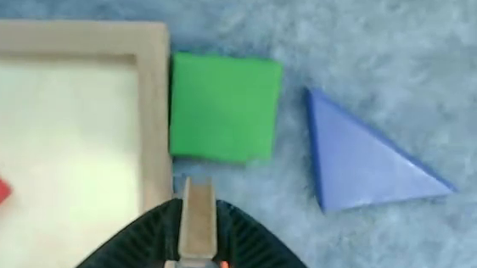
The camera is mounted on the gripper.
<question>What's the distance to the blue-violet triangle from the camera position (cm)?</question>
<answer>Roughly 13.9 cm.</answer>
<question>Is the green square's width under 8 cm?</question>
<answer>Yes.</answer>
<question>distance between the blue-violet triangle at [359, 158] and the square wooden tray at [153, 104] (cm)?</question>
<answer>Roughly 7.6 cm.</answer>
